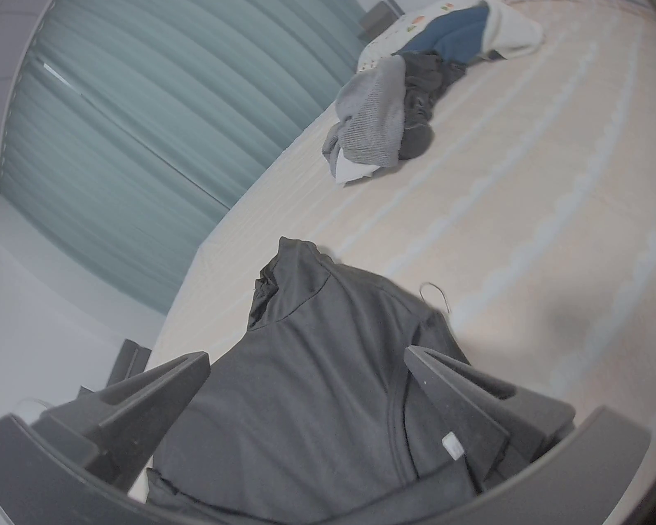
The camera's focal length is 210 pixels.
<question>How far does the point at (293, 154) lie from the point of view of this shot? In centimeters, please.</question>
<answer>~85.9 cm.</answer>
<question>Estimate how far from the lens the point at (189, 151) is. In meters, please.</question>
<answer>~1.171 m.</answer>
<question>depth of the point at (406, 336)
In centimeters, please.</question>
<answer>~15.7 cm.</answer>
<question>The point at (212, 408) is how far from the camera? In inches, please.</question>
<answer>~9.9 in.</answer>
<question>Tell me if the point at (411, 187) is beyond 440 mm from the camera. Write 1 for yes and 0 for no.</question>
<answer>0</answer>
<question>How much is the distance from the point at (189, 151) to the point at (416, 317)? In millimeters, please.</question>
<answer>~1646 mm.</answer>
